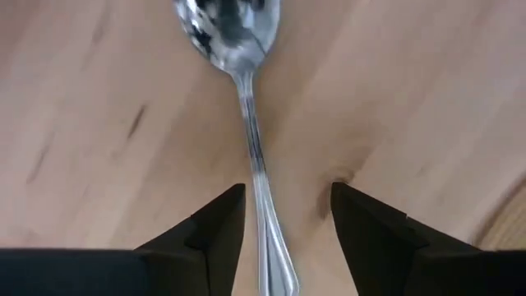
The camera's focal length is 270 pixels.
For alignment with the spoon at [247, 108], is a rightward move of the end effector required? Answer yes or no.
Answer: no
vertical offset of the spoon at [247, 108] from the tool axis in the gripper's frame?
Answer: 3.4 cm up
